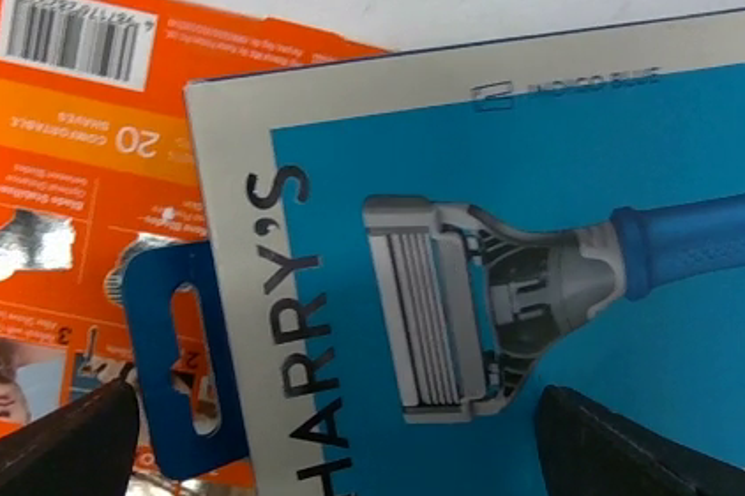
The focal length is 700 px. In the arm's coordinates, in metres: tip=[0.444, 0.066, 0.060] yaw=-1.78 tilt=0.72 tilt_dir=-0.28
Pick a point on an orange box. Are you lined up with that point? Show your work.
Orange box: at (80, 180)
Where the gripper would land, going straight down: (323, 388)
Error right in the picture ≈ -0.057 m
Error up in the picture ≈ 0.044 m
Picture right, in the arm's axes = (cos(yaw), sin(yaw)) = (cos(-1.78), sin(-1.78)) = (-0.208, -0.978)
Picture up, in the arm's axes = (-sin(yaw), cos(yaw)) = (0.978, -0.208)
Move = error right · picture right + error up · picture up = -0.057 · (-0.208, -0.978) + 0.044 · (0.978, -0.208) = (0.055, 0.047) m
Goal = tip + move = (0.444, 0.066) + (0.055, 0.047) = (0.499, 0.113) m
Length of the move = √(0.055² + 0.047²) = 0.072 m
Lined up (within 0.02 m)? 0.072 ≥ 0.02, so no
